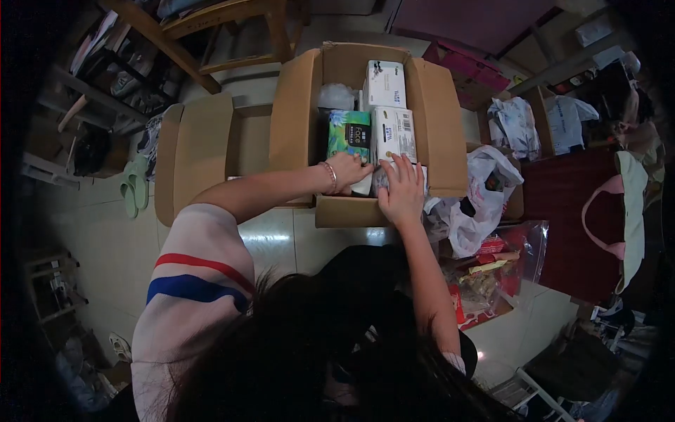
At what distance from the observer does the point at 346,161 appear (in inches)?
15.76

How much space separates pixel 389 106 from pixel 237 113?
46.6 cm

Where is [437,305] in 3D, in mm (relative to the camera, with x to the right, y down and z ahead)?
(120, 128, 257)

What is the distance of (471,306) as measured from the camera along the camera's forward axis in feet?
1.67

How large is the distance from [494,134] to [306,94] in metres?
0.65

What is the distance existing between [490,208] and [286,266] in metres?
0.63

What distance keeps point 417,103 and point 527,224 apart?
17.16 inches

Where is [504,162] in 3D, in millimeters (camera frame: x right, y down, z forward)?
(376, -120, 417)

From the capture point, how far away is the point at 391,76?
0.44 metres

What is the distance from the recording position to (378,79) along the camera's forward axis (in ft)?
1.45

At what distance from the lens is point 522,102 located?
0.54 metres

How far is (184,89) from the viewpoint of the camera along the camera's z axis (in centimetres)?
55.8

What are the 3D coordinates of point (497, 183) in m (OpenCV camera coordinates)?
(0.482, -0.091, 0.581)

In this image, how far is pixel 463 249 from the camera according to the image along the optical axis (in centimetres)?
40.7

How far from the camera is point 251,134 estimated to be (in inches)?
23.83

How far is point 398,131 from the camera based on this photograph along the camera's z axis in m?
0.44
